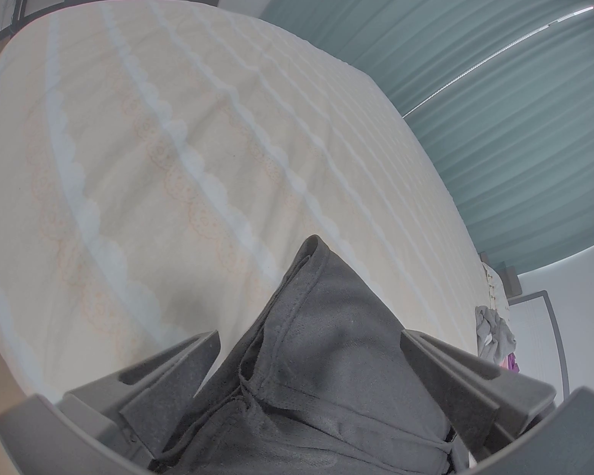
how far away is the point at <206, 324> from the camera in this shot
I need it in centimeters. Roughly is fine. 10 centimeters.
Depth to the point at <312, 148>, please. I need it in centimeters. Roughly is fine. 22 centimeters.
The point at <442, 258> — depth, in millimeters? 395 millimeters.
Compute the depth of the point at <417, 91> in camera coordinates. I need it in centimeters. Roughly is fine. 107 centimeters.
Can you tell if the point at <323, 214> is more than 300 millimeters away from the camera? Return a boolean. False
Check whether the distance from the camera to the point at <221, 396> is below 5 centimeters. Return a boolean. False
